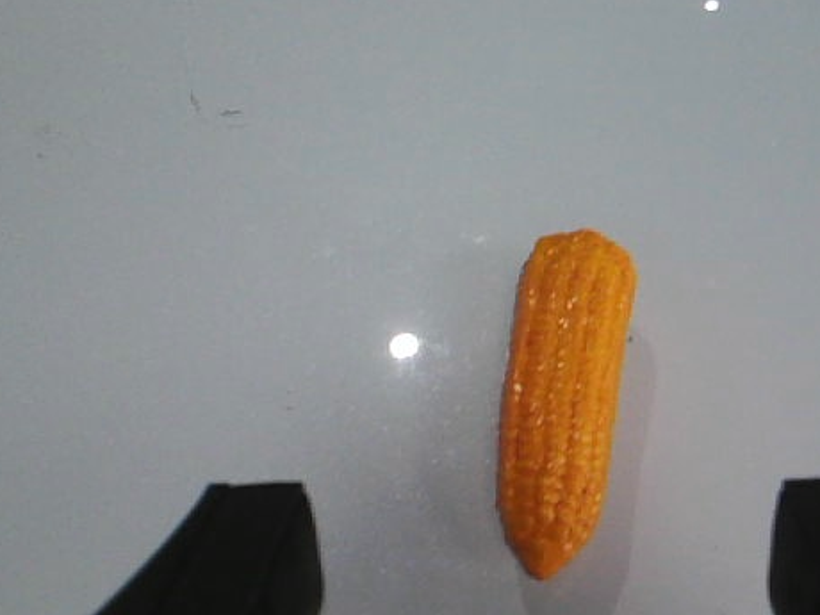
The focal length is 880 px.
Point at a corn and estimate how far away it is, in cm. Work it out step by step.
Location: (578, 277)
Opposite edges: (535, 576), (585, 230)
Span in pixels = √((585 − 535)² + (576 − 230)²) = 350 px
Actual span ≈ 13.1 cm
Distance from the camera = focal length × actual span / span in pixels = 880 × 13.1 / 350 = 32.9 cm
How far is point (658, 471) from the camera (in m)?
0.331
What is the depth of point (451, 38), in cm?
47.0
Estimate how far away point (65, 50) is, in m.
0.469
